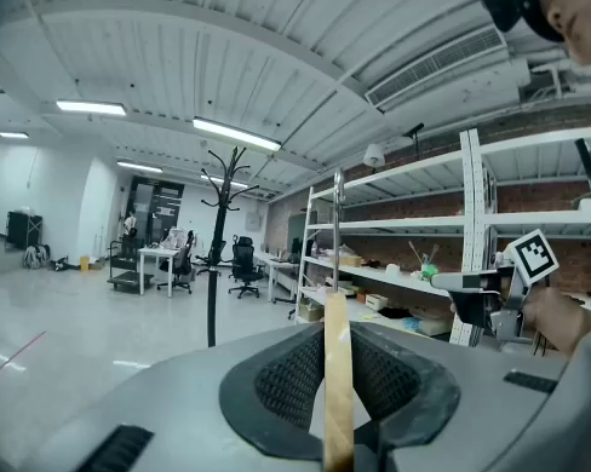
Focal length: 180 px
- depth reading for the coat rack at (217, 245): 1.1m
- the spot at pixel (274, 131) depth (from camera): 2.7m
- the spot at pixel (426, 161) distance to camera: 1.0m
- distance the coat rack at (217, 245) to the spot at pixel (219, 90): 2.1m
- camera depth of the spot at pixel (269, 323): 2.5m
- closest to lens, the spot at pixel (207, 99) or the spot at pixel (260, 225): The spot at pixel (207, 99)
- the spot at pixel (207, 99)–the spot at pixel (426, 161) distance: 2.7m
